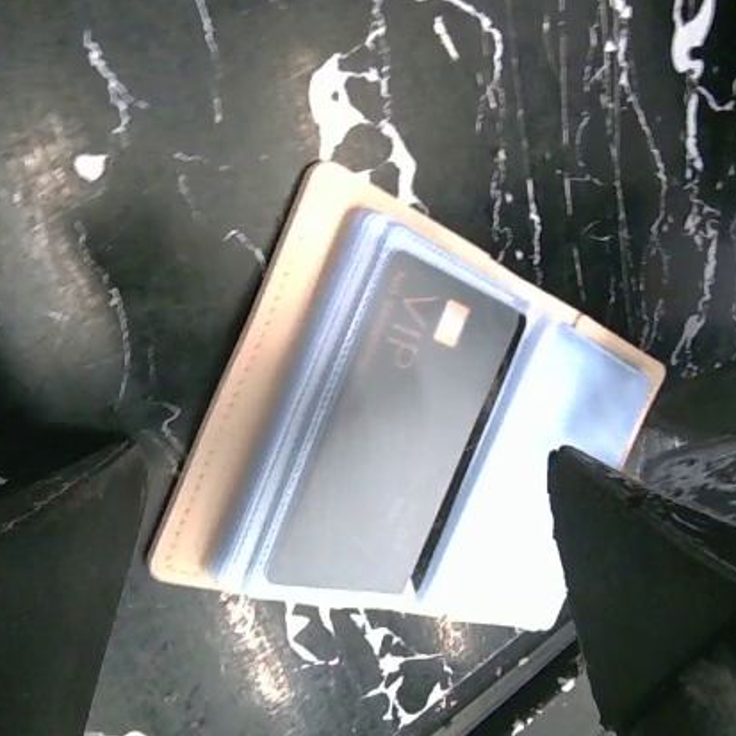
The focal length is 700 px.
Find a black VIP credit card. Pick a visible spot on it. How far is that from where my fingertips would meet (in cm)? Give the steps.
Where the fingertips would meet: at (341, 462), depth ≈ 14.9 cm
Black VIP credit card: at (437, 343), depth ≈ 17.5 cm
Forward = object depth − fingertip depth = 17.5 − 14.9 = 2.6 cm
Right of the fingertips ≈ 2.4 cm
Down from the fingertips ≈ -2.7 cm
Distance = √(forward² + right² + down²) = √(2.6² + 2.4² + (-2.7)²) = 4.5 cm
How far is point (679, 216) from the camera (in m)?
0.237
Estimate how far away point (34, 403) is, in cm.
13.8
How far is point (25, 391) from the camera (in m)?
0.136
